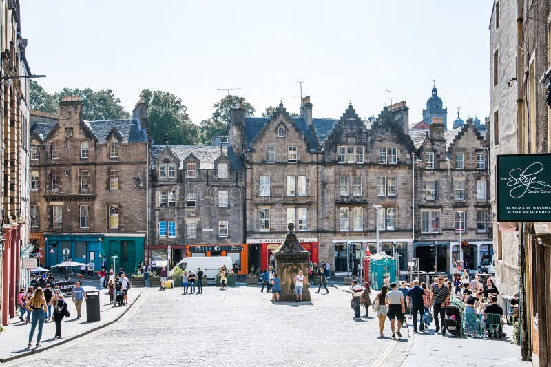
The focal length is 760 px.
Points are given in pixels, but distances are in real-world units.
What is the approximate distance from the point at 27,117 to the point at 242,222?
2047 centimetres

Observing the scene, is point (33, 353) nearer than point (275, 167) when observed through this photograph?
Yes

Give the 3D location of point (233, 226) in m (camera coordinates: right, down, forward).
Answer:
(-3.25, 3.33, 58.34)

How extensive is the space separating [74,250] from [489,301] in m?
41.1

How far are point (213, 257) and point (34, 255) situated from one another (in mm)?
12574

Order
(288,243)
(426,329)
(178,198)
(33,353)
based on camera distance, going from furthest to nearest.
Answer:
(178,198) → (288,243) → (426,329) → (33,353)

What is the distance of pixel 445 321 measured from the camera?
23.8 m

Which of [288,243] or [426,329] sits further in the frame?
[288,243]

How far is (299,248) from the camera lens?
3741cm

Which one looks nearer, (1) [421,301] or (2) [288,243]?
(1) [421,301]

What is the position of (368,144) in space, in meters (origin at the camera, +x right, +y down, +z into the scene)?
(7.34, -3.06, 60.28)

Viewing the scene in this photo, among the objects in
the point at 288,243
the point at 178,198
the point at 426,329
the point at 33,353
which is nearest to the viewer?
the point at 33,353

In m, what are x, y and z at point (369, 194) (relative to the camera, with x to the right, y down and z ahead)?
(7.39, 0.87, 59.81)

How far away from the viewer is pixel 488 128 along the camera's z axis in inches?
2424

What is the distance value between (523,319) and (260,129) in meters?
42.3

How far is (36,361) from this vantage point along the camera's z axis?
19.7m

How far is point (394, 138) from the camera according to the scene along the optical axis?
6078 cm

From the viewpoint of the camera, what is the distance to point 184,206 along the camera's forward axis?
5822cm

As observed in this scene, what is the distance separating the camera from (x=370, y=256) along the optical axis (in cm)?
4441

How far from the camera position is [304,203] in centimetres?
5862

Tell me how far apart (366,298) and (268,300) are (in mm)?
8748

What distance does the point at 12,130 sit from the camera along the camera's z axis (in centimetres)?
3297

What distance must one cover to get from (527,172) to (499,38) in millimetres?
18556
